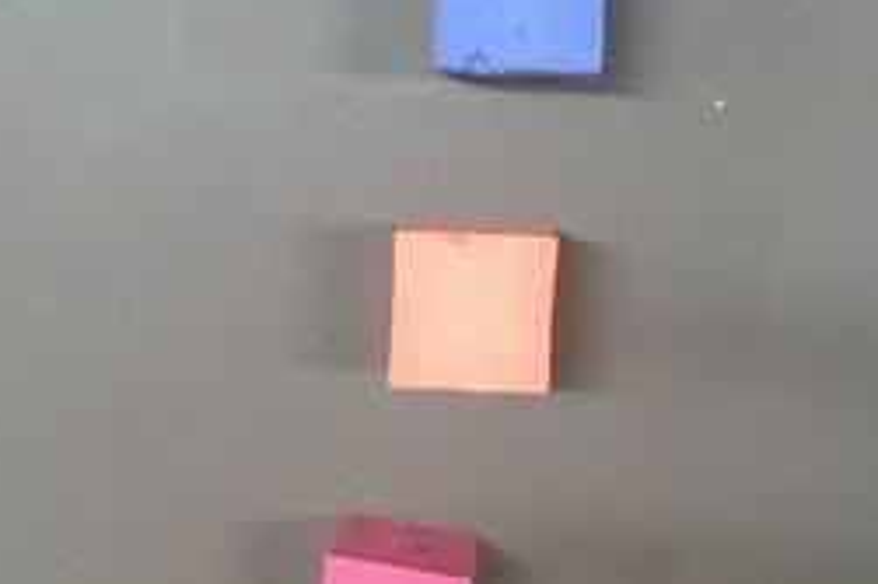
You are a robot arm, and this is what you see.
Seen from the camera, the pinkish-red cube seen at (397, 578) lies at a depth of 554mm.
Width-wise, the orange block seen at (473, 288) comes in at 59mm.
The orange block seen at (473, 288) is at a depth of 508mm.
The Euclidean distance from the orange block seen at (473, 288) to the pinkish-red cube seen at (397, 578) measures 124mm.
